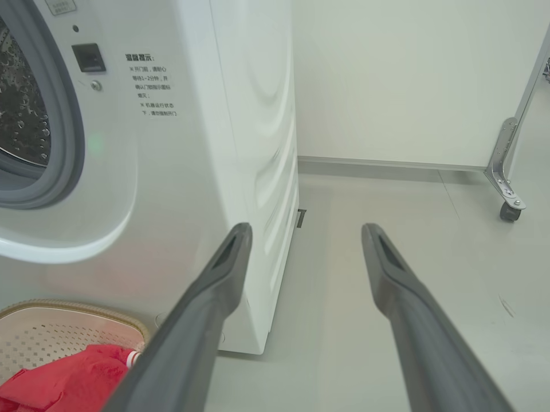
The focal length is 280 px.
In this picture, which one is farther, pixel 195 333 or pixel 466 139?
pixel 466 139

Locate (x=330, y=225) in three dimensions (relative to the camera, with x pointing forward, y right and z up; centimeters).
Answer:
(74.9, 14.5, -5.0)

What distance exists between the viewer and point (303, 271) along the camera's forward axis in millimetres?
621

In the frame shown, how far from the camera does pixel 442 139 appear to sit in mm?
784

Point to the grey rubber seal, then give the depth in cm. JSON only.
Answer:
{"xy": [63, 171], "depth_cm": 30.6}

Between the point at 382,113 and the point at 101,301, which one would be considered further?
the point at 382,113

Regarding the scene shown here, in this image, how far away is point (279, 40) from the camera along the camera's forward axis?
49.2 cm

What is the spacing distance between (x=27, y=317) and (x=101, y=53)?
0.427 metres

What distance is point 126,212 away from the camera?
1.027 feet

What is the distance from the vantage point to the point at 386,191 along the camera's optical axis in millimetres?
859

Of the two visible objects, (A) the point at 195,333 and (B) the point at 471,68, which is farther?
(B) the point at 471,68

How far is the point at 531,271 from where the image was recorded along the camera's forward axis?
557mm

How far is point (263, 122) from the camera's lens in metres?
0.407

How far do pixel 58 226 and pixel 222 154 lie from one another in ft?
0.838

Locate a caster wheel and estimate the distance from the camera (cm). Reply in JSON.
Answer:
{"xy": [509, 213], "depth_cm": 67.4}

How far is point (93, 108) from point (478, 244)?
77.7cm

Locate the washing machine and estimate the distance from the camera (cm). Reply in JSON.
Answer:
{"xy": [186, 143], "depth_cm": 24.4}

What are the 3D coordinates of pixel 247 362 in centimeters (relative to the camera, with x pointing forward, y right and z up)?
(46.4, -5.0, -26.7)

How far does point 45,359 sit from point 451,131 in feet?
3.402

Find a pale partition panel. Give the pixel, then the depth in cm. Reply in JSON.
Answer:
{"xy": [416, 80], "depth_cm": 72.3}

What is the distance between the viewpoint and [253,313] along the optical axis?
391 mm
